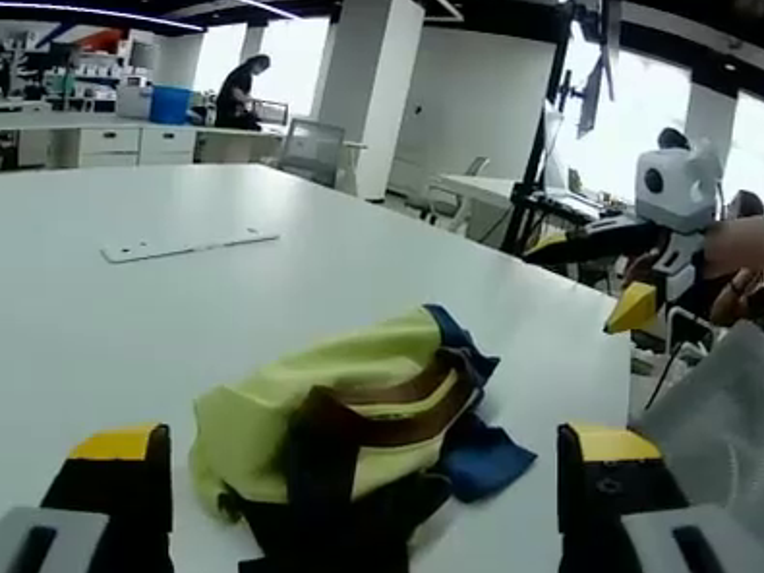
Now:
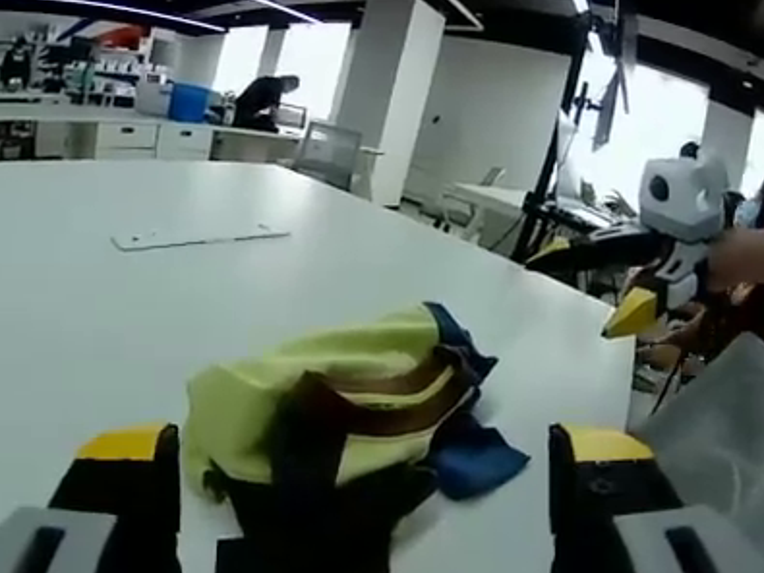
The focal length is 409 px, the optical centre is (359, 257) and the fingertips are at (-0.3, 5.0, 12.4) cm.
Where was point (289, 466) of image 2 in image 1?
[304, 483]
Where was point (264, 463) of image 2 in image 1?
[278, 482]
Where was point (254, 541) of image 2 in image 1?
[273, 559]
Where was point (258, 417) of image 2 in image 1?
[269, 436]
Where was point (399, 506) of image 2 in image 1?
[414, 515]
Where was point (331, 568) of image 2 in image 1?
out of view
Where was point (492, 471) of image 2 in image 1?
[500, 471]
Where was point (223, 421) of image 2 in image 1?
[233, 441]
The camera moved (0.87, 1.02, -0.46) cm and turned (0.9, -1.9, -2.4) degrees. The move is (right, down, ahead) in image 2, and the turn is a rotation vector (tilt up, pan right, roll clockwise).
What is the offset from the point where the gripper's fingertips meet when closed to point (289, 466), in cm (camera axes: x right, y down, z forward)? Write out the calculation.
Match in image 1: (304, 483)
Lens distortion: too large to triangulate
Depth: about 18.7 cm
Right of the camera: about -3.6 cm
Down from the camera: about 10.6 cm
From the fingertips = (right, down, depth) - fingertips = (-3.6, 10.6, 18.7) - (-0.3, 5.0, 12.4) = (-3.3, 5.6, 6.3) cm
Between the fingers? no
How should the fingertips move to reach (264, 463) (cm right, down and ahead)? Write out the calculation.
Match in image 1: (278, 482)
Lens distortion: too large to triangulate
Depth: about 19.3 cm
Right of the camera: about -5.1 cm
Down from the camera: about 10.9 cm
From the fingertips = (right, down, depth) - fingertips = (-5.1, 10.9, 19.3) - (-0.3, 5.0, 12.4) = (-4.8, 5.9, 6.9) cm
Between the fingers? no
